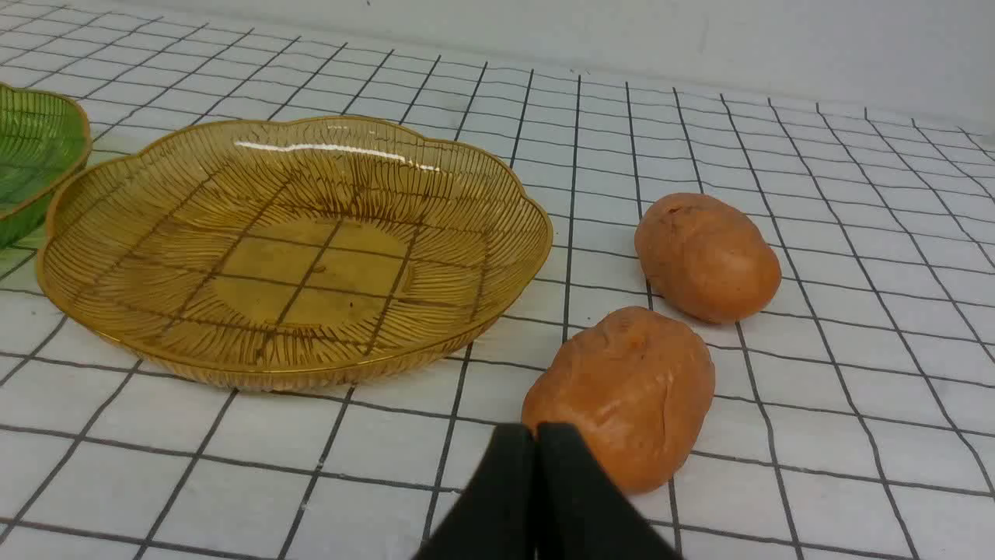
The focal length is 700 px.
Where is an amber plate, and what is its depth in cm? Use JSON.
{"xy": [102, 202], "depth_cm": 38.2}
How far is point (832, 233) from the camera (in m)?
0.503
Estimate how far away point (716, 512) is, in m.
0.290
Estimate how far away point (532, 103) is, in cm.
64.3
